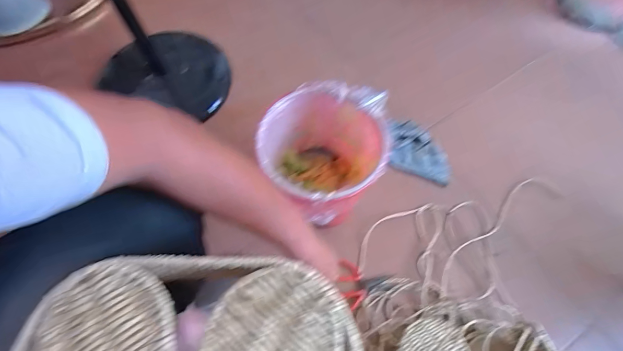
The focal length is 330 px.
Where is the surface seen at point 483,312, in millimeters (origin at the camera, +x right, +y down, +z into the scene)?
(373, 295, 687)

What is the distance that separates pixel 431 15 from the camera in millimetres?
1142

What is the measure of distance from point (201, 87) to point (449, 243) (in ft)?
2.69

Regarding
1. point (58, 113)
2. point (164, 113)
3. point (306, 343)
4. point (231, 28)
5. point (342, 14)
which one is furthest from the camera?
point (231, 28)

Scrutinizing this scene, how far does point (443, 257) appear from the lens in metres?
0.75

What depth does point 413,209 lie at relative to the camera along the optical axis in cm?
81.3

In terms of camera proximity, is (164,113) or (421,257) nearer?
(164,113)

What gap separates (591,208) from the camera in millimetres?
814

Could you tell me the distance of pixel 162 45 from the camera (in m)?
1.00

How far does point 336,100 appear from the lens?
2.168 feet

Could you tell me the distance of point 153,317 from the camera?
0.29 m

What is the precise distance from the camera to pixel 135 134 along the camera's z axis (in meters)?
0.30

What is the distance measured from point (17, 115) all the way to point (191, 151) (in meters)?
0.12

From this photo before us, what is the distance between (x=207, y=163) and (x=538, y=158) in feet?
2.96

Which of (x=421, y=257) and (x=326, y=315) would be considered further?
(x=421, y=257)

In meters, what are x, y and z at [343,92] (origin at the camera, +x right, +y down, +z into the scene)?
(0.065, -0.163, 0.657)

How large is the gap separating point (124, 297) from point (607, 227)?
3.399 ft

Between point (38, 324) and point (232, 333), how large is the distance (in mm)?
167

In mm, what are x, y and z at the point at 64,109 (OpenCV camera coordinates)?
(-164, -44, 234)

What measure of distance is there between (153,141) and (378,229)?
1.976ft

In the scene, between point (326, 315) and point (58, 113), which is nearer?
point (58, 113)

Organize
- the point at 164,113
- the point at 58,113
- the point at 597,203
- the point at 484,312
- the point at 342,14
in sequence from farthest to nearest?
the point at 342,14
the point at 597,203
the point at 484,312
the point at 164,113
the point at 58,113

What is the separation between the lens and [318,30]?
101.8 centimetres
